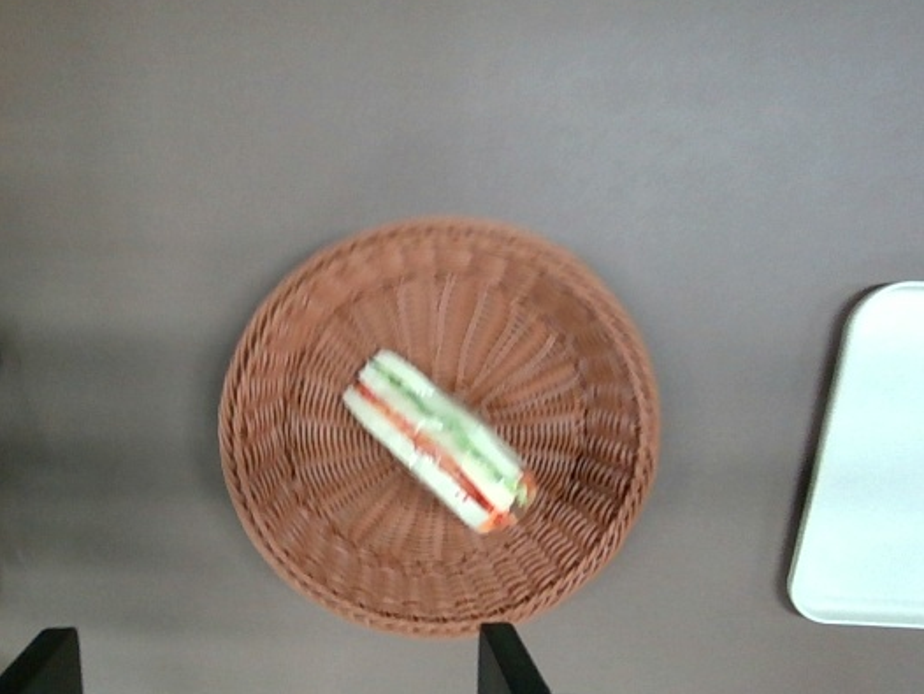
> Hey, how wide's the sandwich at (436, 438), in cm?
5.1 cm
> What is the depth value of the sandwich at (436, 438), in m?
0.419 m
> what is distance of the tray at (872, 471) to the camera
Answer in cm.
50.5 cm
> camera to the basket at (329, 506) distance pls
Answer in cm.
51.5 cm
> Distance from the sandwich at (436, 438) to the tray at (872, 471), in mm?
347 mm
